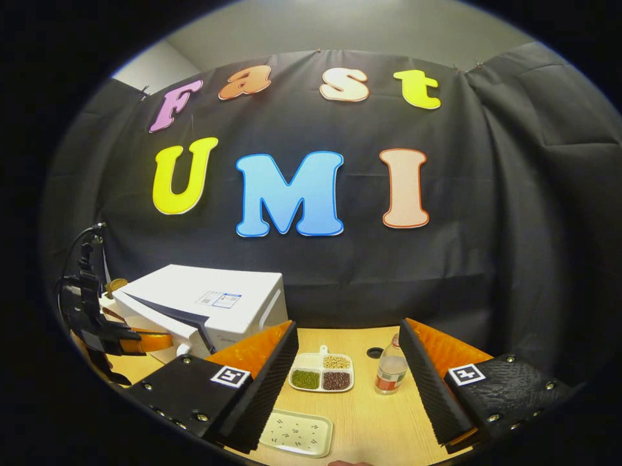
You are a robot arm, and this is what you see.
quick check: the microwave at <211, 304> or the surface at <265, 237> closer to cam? The microwave at <211, 304>.
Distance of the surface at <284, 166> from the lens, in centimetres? 60.2 centimeters.
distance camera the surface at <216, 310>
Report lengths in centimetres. 33.0 centimeters.
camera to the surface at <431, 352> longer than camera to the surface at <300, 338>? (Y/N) N.
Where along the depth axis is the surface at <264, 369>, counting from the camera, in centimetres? 8.0 centimeters.
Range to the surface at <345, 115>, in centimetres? 57.7 centimeters.
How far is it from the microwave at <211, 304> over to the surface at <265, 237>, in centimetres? 31.0 centimeters.
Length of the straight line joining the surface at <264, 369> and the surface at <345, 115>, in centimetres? 73.0 centimeters.
